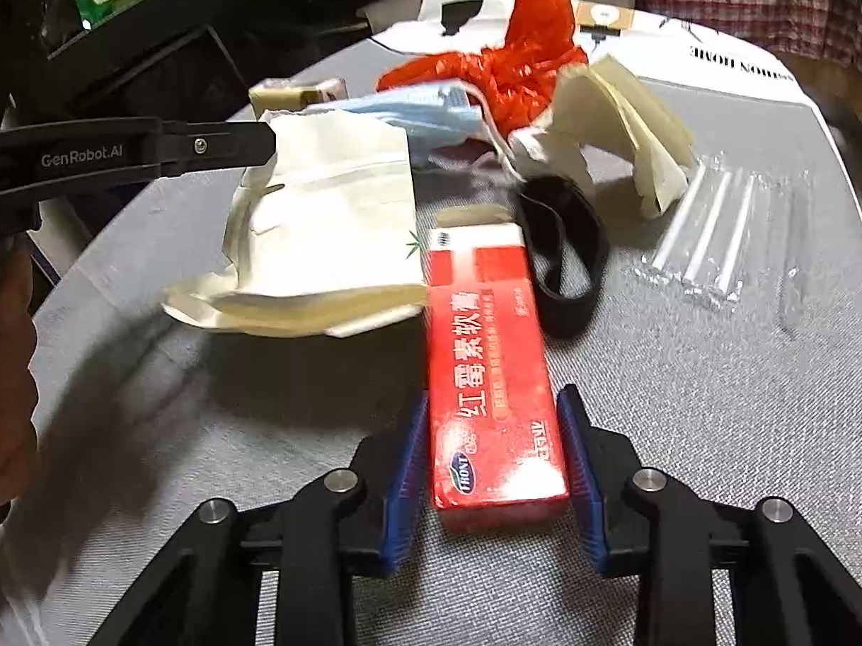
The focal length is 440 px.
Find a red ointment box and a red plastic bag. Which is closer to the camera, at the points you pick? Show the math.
Red ointment box: pixel (495, 445), depth ≈ 10.7 cm
Red plastic bag: pixel (515, 75), depth ≈ 21.0 cm
Comparison: 10.7 < 21.0
Answer: red ointment box
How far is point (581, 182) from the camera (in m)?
0.192
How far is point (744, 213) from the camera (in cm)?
19.0
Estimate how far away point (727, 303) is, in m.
0.158
